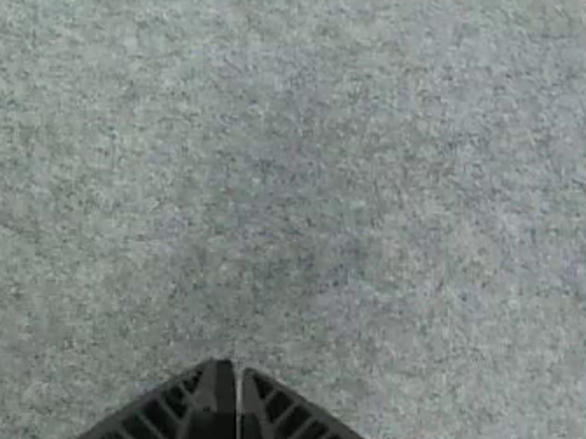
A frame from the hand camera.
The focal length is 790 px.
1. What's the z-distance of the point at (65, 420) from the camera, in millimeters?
Around 334 millimeters.
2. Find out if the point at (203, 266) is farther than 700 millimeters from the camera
Nope.
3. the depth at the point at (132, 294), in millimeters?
Around 363 millimeters.
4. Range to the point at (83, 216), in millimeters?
Around 368 millimeters.
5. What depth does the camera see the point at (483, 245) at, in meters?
Around 0.444 meters.
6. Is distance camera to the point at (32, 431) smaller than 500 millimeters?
Yep.
